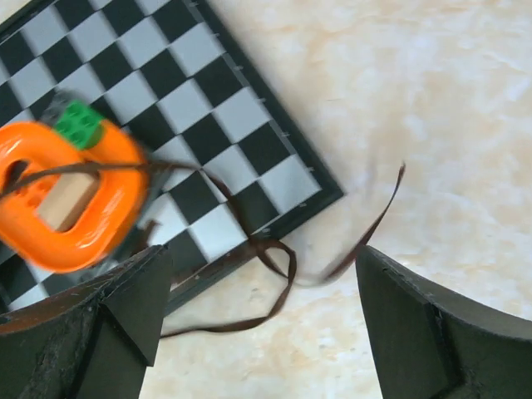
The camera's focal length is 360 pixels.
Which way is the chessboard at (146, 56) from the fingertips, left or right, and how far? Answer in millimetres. 105 mm left
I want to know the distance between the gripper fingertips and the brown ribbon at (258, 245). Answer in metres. 0.143 m
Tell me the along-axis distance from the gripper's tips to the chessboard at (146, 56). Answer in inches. 8.7 in
